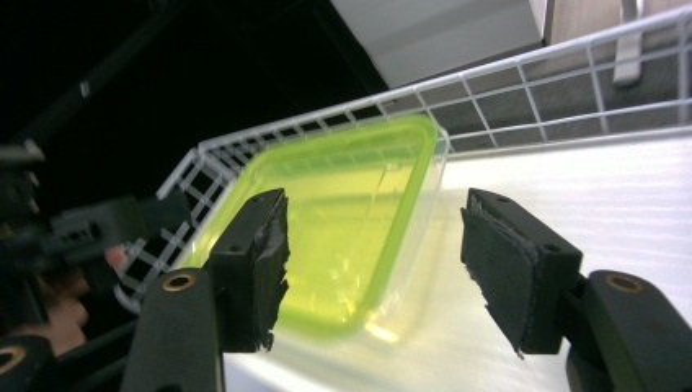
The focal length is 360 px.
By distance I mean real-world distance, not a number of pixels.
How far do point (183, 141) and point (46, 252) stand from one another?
110.9cm

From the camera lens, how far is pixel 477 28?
4.958ft

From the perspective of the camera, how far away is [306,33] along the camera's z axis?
1262 mm

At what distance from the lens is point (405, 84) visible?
1911 millimetres

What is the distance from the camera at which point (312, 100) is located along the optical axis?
4.996ft

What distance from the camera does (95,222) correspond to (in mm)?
189

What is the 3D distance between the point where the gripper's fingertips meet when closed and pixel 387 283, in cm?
2.8

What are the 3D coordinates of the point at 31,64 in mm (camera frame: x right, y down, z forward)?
(-802, -335, 902)

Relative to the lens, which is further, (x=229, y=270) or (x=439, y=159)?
(x=439, y=159)

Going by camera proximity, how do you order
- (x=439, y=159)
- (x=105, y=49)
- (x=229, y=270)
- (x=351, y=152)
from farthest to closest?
(x=105, y=49)
(x=351, y=152)
(x=439, y=159)
(x=229, y=270)

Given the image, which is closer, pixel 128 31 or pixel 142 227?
pixel 142 227

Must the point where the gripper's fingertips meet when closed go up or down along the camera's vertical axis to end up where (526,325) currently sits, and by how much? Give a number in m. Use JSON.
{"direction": "down", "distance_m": 0.020}

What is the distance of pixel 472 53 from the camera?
1.61 m

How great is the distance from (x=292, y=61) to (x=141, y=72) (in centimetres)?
53.4

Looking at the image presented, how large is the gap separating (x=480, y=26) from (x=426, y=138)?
1.61 m

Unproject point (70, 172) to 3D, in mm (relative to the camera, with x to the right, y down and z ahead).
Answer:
(-756, -64, 970)

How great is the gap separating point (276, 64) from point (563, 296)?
1470 mm

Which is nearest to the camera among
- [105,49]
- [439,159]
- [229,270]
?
[229,270]

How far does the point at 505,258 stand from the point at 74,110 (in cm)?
120.3

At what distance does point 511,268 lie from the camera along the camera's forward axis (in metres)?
0.08

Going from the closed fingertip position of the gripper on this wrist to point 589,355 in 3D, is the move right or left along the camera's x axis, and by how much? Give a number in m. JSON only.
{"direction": "right", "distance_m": 0.034}

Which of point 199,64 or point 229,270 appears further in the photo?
point 199,64

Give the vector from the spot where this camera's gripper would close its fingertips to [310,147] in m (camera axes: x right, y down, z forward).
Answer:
(-0.031, -0.037, 0.114)

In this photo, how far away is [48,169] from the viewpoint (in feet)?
3.05

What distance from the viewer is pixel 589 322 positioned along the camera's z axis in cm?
6.1

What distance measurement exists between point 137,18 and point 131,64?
5.79 inches

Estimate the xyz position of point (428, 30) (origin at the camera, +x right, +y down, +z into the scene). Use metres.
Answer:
(0.374, -0.745, 1.593)
